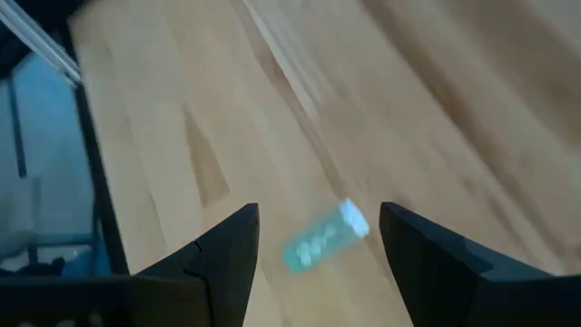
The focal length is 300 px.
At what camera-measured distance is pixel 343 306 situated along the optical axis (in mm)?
211

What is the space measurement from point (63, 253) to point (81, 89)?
20.2 centimetres

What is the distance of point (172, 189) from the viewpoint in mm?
287

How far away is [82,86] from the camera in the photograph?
374 millimetres

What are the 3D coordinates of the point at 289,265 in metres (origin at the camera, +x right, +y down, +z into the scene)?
(-0.006, 0.077, 0.224)

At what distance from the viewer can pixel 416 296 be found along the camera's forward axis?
81 millimetres

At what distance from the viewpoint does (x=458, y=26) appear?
0.732ft

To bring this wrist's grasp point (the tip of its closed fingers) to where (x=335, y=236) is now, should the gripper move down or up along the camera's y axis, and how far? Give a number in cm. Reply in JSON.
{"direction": "down", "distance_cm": 3.2}

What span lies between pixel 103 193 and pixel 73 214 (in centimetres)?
4.9

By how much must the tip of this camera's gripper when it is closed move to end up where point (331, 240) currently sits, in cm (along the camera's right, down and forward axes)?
(1.4, 3.5, 9.7)

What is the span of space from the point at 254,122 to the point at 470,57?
180 millimetres

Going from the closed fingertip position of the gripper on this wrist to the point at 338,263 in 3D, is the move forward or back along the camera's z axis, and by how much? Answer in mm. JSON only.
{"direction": "forward", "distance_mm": 109}

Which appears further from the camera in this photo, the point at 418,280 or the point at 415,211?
the point at 415,211

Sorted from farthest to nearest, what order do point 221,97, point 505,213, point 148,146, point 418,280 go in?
point 148,146, point 221,97, point 505,213, point 418,280

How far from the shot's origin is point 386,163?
0.221 m

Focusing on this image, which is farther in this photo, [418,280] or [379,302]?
[379,302]

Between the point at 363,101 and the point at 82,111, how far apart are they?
1.134ft

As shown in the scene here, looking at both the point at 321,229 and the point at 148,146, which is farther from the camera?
the point at 148,146

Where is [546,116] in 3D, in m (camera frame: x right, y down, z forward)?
(0.164, -0.031, 0.191)

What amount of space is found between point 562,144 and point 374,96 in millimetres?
125

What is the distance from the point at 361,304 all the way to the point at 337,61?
7.62 inches

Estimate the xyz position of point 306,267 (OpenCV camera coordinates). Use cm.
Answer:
(0.7, 7.9, 22.4)

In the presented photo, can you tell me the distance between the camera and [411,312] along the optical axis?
84 millimetres

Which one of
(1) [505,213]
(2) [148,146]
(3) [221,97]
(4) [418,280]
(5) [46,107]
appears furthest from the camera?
(5) [46,107]

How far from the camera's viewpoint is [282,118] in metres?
0.260

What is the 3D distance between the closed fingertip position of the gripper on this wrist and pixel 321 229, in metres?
0.104

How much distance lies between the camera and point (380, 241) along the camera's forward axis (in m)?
0.211
